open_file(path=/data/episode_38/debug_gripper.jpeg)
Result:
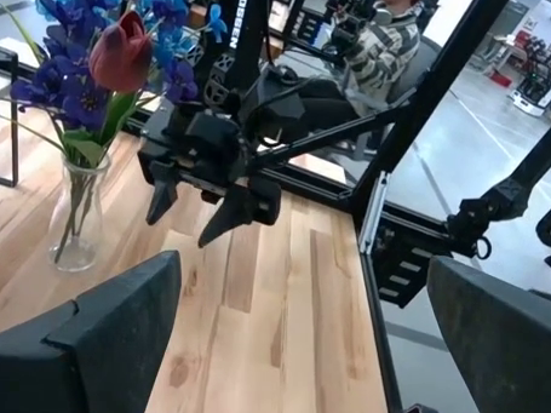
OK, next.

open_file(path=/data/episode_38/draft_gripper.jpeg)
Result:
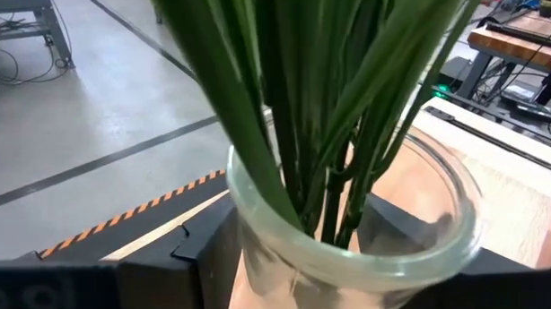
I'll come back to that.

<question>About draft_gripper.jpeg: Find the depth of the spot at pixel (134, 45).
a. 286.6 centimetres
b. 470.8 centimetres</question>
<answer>a</answer>
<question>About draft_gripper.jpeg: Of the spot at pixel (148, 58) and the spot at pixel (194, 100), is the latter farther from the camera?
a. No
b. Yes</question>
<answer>a</answer>
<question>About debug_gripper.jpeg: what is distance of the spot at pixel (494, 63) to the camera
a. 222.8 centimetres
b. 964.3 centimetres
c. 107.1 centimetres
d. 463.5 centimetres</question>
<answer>d</answer>
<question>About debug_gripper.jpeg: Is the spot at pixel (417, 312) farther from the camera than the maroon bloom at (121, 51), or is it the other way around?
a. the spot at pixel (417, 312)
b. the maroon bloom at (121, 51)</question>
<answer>a</answer>
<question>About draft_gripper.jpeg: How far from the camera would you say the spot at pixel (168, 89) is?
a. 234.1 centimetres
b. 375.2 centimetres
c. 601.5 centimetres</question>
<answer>a</answer>
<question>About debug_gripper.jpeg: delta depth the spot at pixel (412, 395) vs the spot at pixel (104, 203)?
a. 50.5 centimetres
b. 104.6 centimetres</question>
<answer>b</answer>
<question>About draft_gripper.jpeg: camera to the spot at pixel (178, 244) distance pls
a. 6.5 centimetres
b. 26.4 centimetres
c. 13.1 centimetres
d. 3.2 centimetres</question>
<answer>a</answer>
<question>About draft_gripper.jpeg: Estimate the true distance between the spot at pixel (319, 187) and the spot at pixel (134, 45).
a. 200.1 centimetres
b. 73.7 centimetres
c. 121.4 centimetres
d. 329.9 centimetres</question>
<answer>d</answer>
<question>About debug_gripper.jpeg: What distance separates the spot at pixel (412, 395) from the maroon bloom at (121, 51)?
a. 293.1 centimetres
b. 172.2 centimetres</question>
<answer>b</answer>
